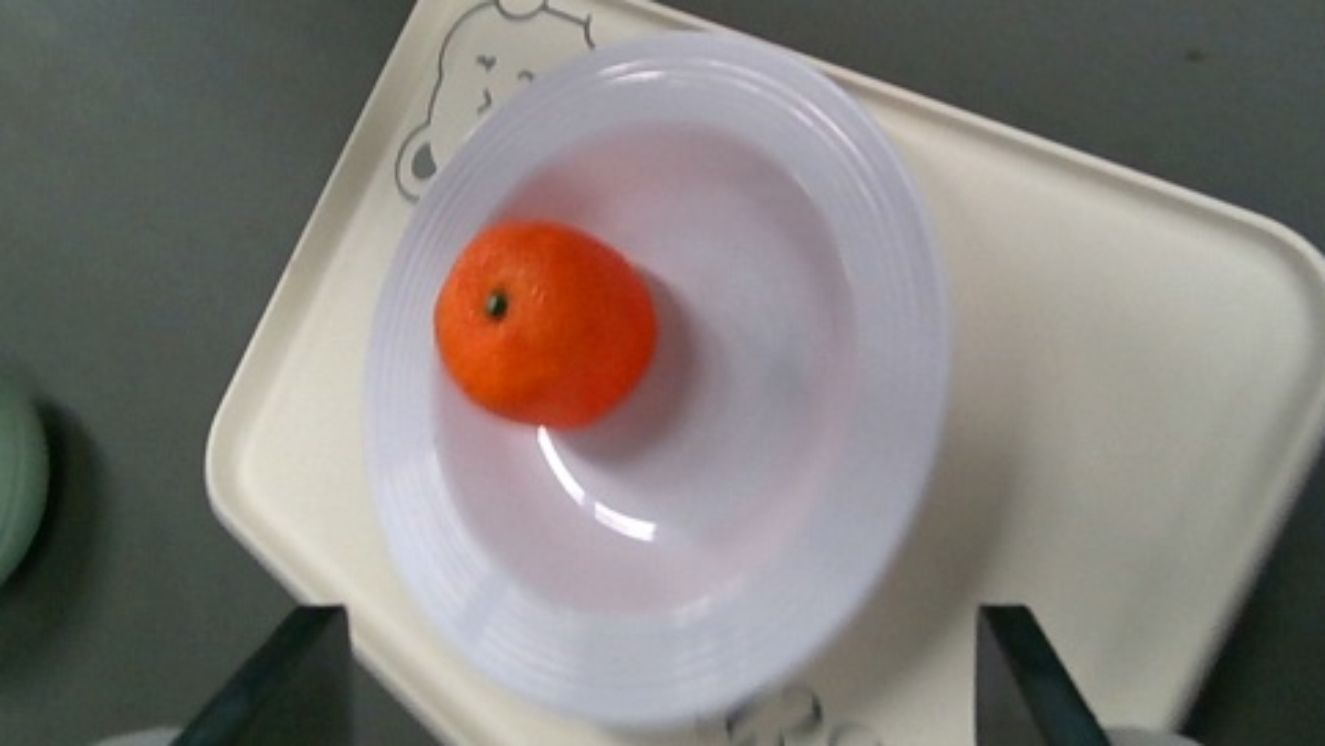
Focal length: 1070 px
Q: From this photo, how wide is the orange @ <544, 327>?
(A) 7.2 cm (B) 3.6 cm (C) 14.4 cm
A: (A)
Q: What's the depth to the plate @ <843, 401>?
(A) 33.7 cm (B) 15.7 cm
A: (A)
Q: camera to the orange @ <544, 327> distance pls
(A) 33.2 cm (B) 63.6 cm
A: (A)
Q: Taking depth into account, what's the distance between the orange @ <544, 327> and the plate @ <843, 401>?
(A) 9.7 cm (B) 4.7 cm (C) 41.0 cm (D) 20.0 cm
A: (A)
